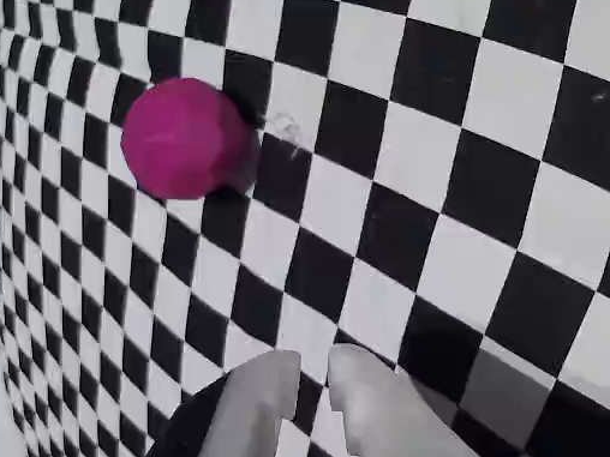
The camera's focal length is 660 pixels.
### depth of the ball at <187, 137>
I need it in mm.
165 mm

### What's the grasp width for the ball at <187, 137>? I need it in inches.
1.3 in

